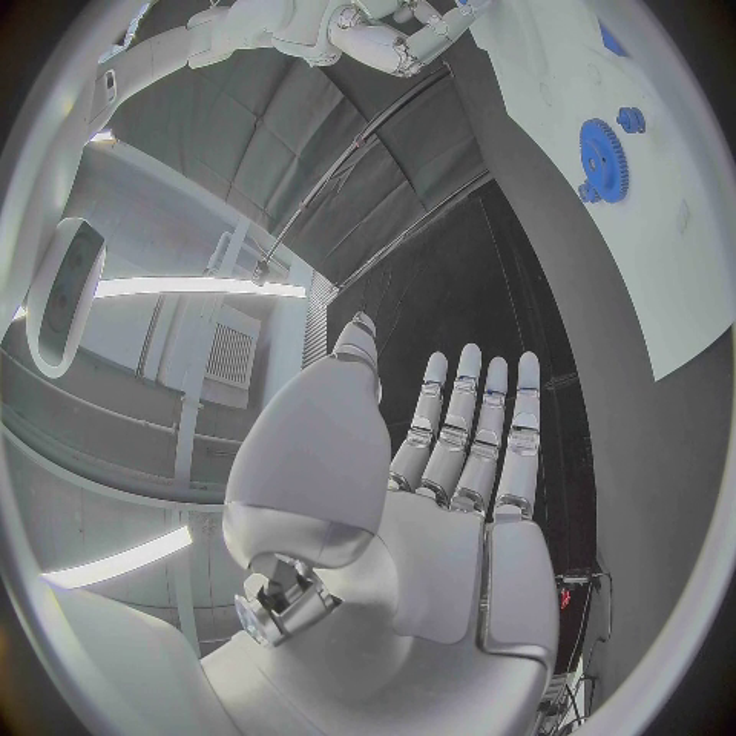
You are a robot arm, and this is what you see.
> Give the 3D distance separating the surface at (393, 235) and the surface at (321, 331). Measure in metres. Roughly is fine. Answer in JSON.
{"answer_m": 0.73}
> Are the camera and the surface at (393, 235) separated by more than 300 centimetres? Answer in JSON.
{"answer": false}
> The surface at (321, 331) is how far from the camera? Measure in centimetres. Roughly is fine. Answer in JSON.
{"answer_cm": 148}
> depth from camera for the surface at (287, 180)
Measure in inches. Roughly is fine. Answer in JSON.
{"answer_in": 35}
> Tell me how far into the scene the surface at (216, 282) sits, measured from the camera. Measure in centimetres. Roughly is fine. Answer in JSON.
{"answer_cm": 119}
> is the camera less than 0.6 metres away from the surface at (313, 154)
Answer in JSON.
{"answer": false}
